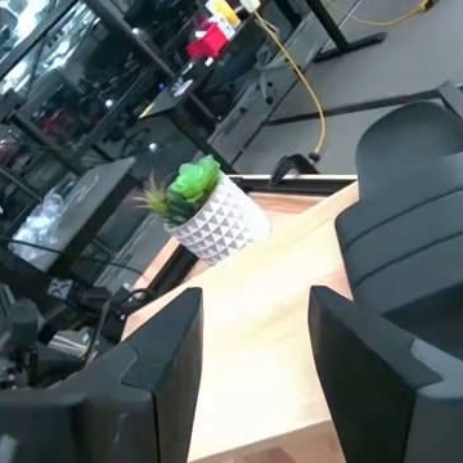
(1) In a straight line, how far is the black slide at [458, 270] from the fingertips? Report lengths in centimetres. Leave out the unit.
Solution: 11.4
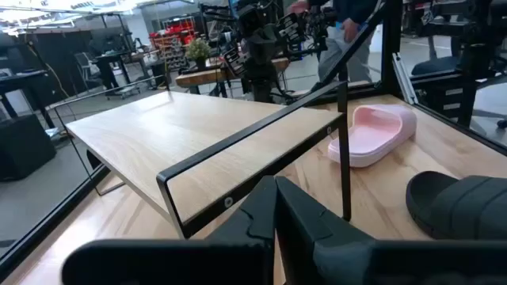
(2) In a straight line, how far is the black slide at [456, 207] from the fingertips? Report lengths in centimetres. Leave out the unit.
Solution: 24.3
